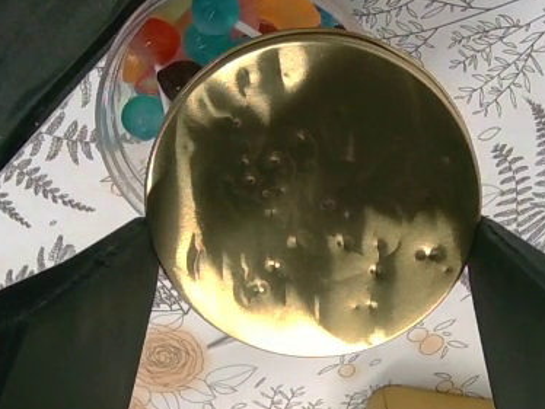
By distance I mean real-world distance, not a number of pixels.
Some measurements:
**Question:** What is the distance between the spot at (x=296, y=136) and the spot at (x=325, y=188), measured point to point?
**Answer:** About 14 mm apart.

**Question:** Depth reading at the spot at (x=296, y=136)?
**Answer:** 129 mm from the camera.

**Question:** Distance of the spot at (x=325, y=188) from camera < 70 mm? Reply YES or NO.
**Answer:** NO

**Question:** distance from camera to the spot at (x=331, y=286)?
**Answer:** It's about 141 mm away.

**Question:** camera to the spot at (x=99, y=235) distance pls
**Answer:** Close to 249 mm.

**Question:** Would you say the spot at (x=433, y=105) or the spot at (x=61, y=169) is farther from the camera?
**Answer:** The spot at (x=61, y=169), by depth.

**Question:** What's the distance from my viewpoint to the spot at (x=260, y=185)?
**Answer:** Looks like 134 mm.

**Question:** Judging from the image, how far is the spot at (x=260, y=185) from the spot at (x=61, y=169)?
**Answer:** That's roughly 129 mm.

